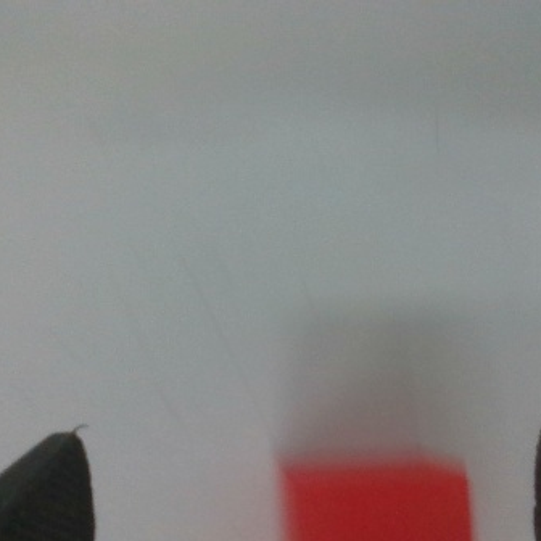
Ignoring sideways offset, the red cube is ahead of the fingertips along the gripper's pointing direction by 6.8 cm.
Looking through the wrist camera, the vertical separation between the gripper's forward line and the red cube is 6.4 cm down.
With the gripper as reference, the red cube sits to the right.
